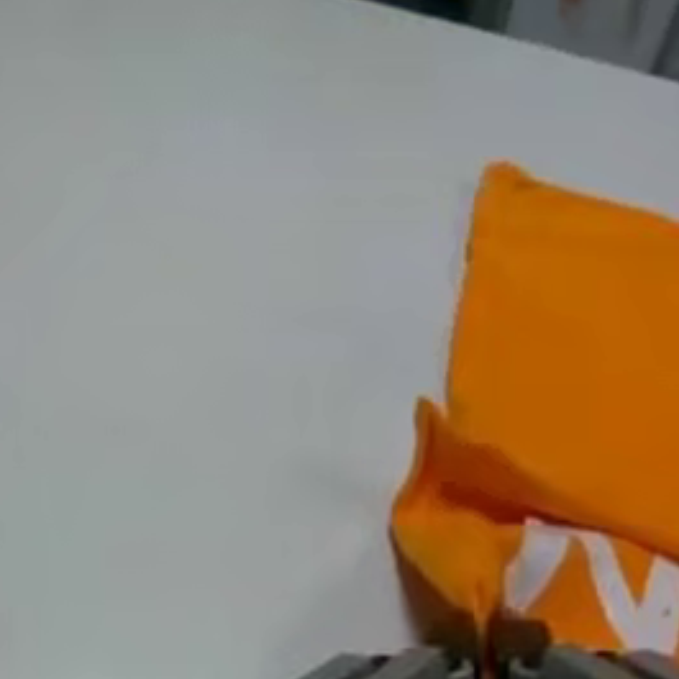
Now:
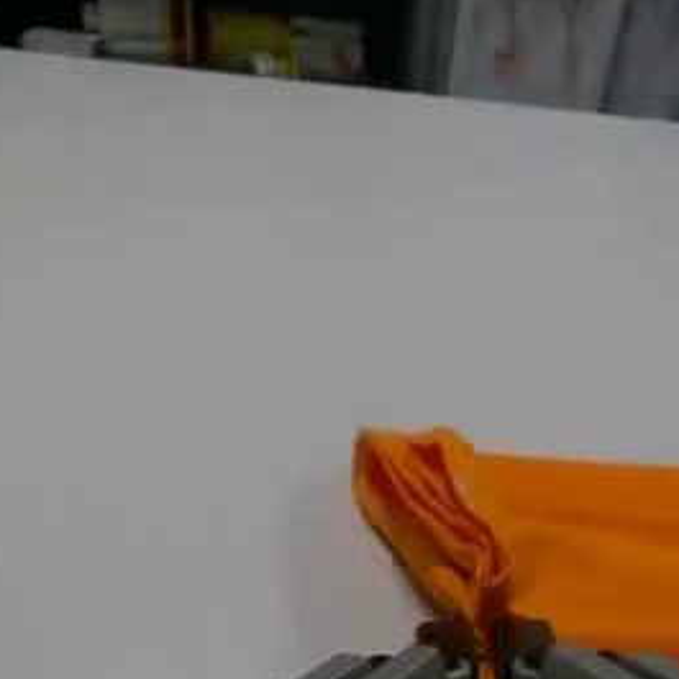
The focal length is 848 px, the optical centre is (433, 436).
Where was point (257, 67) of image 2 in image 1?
out of view
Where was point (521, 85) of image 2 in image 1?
[581, 31]
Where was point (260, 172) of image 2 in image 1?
[340, 89]
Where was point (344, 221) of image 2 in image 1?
[413, 147]
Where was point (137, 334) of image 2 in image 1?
[229, 222]
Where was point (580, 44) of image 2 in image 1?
out of view
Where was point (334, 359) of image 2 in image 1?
[397, 269]
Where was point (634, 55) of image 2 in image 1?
out of view
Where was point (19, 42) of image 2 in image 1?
out of view
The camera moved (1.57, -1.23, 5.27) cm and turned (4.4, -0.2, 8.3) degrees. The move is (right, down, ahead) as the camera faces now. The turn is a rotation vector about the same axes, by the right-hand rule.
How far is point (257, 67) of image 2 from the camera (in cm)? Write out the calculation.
Match in image 1: out of view, so can't triangulate
Estimated depth: about 158.6 cm
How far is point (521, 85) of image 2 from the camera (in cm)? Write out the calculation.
Match in image 1: (581, 31)
Lens distortion: small
With the camera's turn undone = (581, 31) rotated by (-4.4, 0.2, -8.3) degrees = (526, 91)
Parallax in y = 91 - 85 = 6 px, too small to triangulate
Estimated depth: about 154.9 cm
